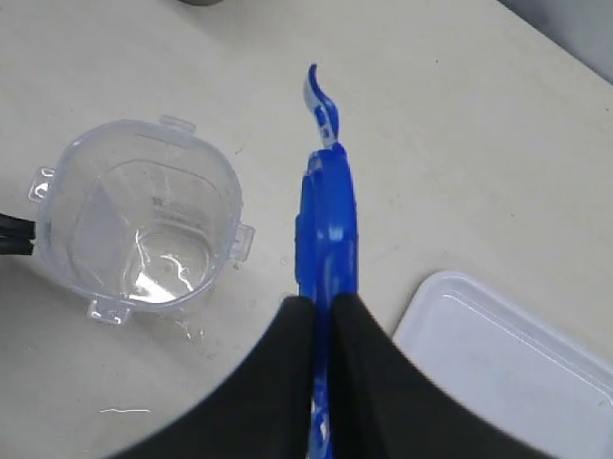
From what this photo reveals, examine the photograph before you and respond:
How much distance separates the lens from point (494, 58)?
48.0 cm

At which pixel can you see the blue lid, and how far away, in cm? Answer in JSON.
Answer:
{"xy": [327, 213], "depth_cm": 12.5}

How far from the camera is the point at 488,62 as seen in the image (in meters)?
0.478

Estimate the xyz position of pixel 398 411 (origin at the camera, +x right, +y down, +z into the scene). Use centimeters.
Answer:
(1.2, 2.3, 7.2)

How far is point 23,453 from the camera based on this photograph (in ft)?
1.119

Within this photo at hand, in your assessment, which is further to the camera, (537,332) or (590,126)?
(590,126)

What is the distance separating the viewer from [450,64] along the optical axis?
18.50 inches

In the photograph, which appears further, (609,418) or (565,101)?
(565,101)

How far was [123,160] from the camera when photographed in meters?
0.259

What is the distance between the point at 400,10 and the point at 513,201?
19.0 centimetres

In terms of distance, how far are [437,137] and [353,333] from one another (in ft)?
1.245

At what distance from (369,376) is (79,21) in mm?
417

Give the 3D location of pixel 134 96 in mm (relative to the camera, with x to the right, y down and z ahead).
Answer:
(-129, -100, 408)

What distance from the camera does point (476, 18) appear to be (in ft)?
1.598

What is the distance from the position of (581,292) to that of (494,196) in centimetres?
10.1

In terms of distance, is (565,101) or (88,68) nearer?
(88,68)

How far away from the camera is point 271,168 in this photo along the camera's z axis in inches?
16.37

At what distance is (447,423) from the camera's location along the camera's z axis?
68mm
